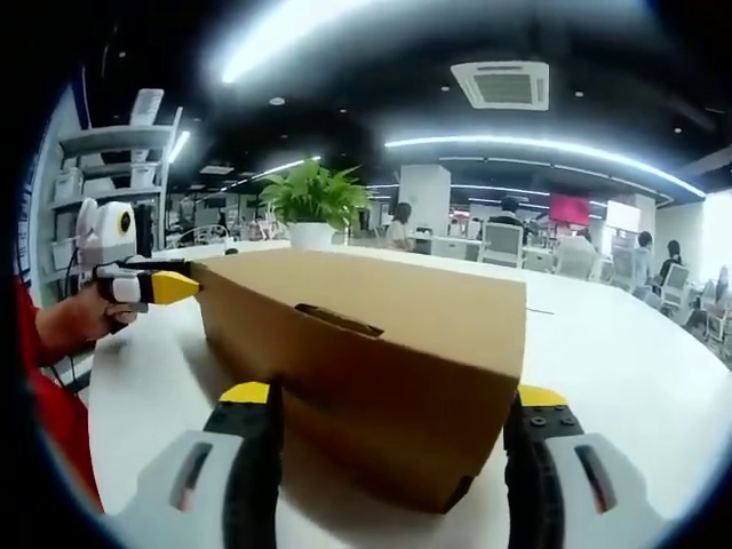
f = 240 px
Quick one: depth of the box seen at (x=378, y=343)? Roughly is fine.
Answer:
~0.07 m
I want to know how far the potted green plant seen at (x=311, y=200) is from the camera. Roughly is fine.
Answer:
~0.68 m
Quick one: the surface at (x=480, y=328) nearer the lens than the surface at (x=178, y=287)?
Answer:
Yes
